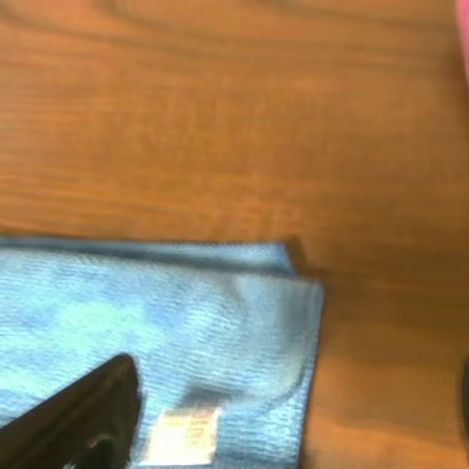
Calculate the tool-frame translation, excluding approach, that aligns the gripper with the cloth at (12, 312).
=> 12.3 centimetres to the left; 3.6 centimetres down.
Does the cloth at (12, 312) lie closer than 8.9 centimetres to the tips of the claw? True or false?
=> False.
